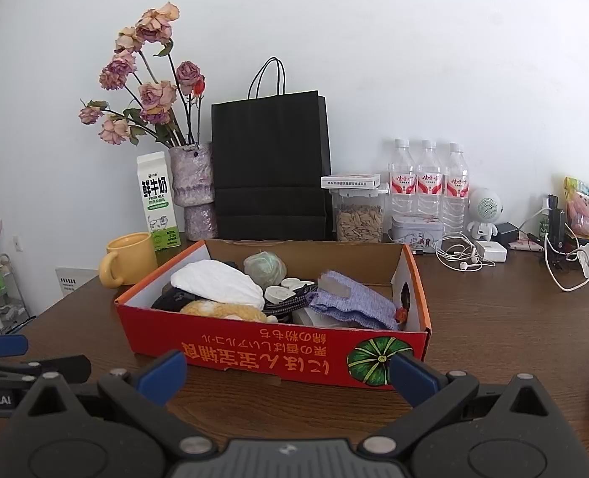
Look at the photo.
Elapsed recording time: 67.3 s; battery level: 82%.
Input: What depth does the camera see the white cloth seen at (217, 287) at (millimetres)?
Output: 351
Input: Which one's nearer, the seed jar seen at (358, 220) or the purple cloth seen at (352, 300)?
Output: purple cloth
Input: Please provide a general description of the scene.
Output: A brown table stands against a pale wall, with an open cardboard box of assorted soft and small items at its centre. Behind the box are a vase of flowers, a bag, bottles and other household objects. Dark robotic gripper parts are visible along the lower edge of the view.
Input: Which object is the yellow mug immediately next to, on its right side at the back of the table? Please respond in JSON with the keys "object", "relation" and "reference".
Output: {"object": "yellow mug", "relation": "next to", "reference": "milk carton"}
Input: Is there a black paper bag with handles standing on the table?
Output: Yes, a black paper bag with handles is standing on the table.
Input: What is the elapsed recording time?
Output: The elapsed recording time is 67.3 s.
Input: How far off is the red cardboard box seen at (272, 354) from whoever took this picture (millimetres)?
Output: 276
